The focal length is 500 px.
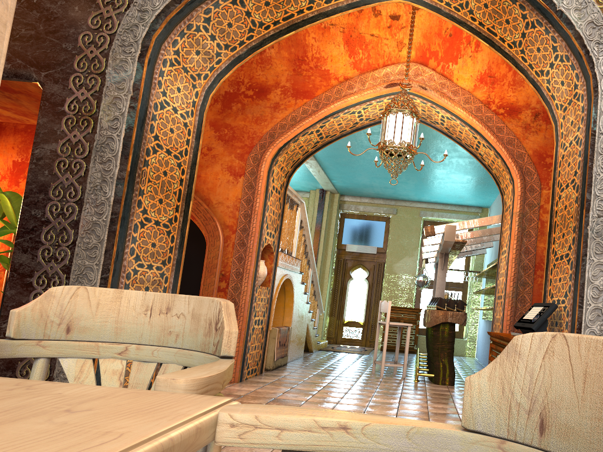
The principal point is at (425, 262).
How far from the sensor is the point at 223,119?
23.7 ft

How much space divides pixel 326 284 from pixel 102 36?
35.2 feet

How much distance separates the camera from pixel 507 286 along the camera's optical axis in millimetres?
7006

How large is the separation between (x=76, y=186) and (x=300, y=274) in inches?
238

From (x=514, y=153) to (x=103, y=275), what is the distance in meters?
5.29

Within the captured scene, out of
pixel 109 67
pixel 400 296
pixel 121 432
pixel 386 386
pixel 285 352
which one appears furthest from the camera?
pixel 400 296

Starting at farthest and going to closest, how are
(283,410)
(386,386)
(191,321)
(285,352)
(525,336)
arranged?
(285,352) > (386,386) > (191,321) > (283,410) > (525,336)

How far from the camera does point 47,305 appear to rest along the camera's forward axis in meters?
1.45

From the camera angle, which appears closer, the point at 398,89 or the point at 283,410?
the point at 283,410

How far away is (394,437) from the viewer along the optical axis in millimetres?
777

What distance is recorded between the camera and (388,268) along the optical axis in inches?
585

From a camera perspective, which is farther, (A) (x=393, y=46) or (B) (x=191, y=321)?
(A) (x=393, y=46)

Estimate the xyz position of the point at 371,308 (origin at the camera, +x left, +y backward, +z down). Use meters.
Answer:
(1.48, -14.92, 1.39)

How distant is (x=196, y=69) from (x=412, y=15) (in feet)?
9.74

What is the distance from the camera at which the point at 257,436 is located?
29.8 inches

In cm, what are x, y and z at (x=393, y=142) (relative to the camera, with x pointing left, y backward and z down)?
(38, -607, -144)

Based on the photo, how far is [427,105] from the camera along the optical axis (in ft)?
24.9

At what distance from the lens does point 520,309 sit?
22.9ft

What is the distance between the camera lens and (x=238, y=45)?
16.1 feet

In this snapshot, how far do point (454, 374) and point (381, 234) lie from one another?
741 cm

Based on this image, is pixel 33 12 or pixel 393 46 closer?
pixel 33 12

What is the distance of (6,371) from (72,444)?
422cm

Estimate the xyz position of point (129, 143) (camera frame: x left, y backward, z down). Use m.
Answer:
(2.30, -3.91, -0.92)
